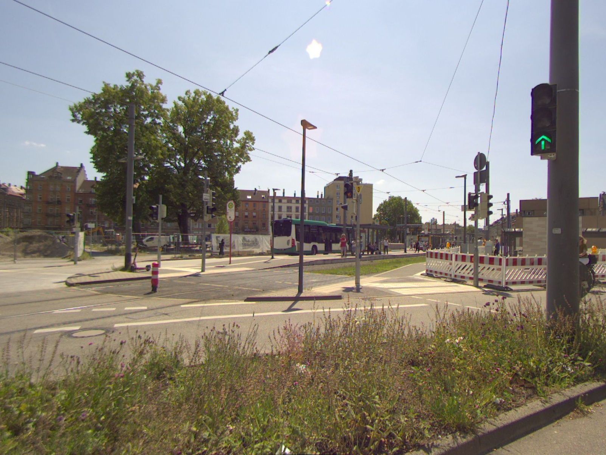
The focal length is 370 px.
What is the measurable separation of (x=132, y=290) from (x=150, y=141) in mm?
33962

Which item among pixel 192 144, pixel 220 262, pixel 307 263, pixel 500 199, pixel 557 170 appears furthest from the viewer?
pixel 192 144

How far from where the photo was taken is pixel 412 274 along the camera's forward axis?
15468mm

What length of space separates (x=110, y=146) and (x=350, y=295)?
4134 centimetres

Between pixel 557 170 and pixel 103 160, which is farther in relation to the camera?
pixel 103 160

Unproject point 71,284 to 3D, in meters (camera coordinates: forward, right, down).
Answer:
(11.73, -7.20, 1.70)

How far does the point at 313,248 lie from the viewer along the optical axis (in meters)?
34.3

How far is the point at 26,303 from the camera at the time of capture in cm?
839

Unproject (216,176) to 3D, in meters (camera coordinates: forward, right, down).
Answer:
(53.77, -12.43, -7.05)

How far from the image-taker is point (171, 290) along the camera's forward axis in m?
10.7

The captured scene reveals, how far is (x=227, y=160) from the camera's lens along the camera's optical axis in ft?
173

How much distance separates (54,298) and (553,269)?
10104mm

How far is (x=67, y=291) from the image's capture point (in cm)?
1011

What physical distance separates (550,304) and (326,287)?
7.28 meters

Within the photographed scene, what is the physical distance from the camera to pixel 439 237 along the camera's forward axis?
6532 centimetres

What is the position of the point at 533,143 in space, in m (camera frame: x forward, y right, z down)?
(4.50, 2.82, -0.99)

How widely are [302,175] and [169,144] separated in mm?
47483

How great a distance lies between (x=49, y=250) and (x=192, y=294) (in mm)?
28917

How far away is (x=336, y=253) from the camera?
32.7m

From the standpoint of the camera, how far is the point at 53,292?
998 cm

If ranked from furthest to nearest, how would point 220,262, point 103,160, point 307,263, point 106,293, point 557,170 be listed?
1. point 103,160
2. point 307,263
3. point 220,262
4. point 106,293
5. point 557,170

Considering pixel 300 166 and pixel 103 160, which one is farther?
pixel 103 160
